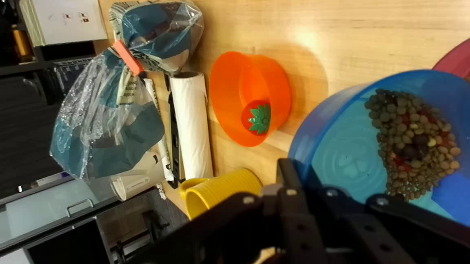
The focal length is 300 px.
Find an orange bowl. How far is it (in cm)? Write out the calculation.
Pixel: (249, 80)
Edges: (250, 54), (250, 146)
Size in pixels = 146 - 54 = 92 px
Real size ≈ 11.4 cm
Distance from the camera = focal length · real size / size in pixels = 300 · 11.4 / 92 = 37.2 cm
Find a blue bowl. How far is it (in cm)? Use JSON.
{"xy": [334, 148], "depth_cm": 20.3}
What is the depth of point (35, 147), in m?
1.078
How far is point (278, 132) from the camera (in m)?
0.402
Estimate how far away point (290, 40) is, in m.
0.337
